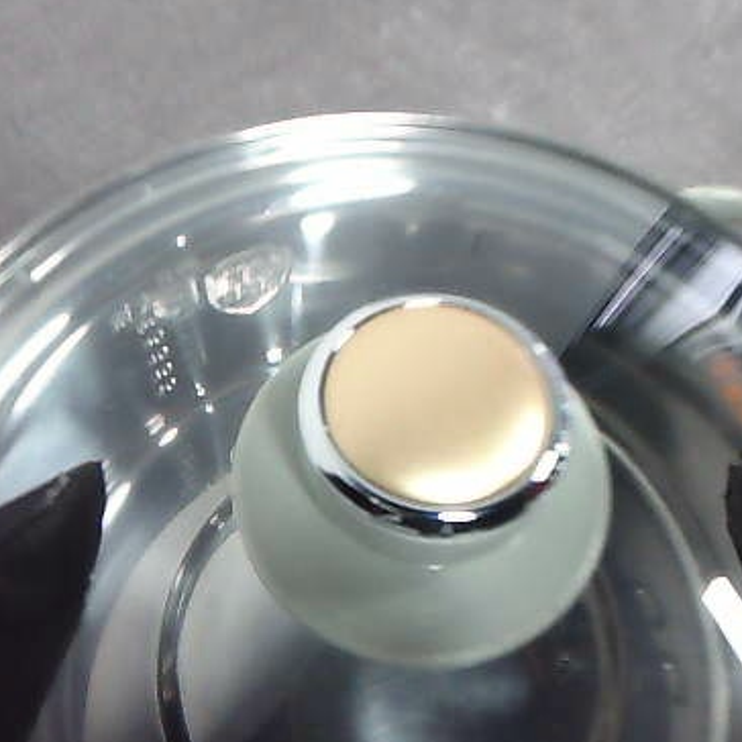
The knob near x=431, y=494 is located 2.0 centimetres from the end effector's fingertips.
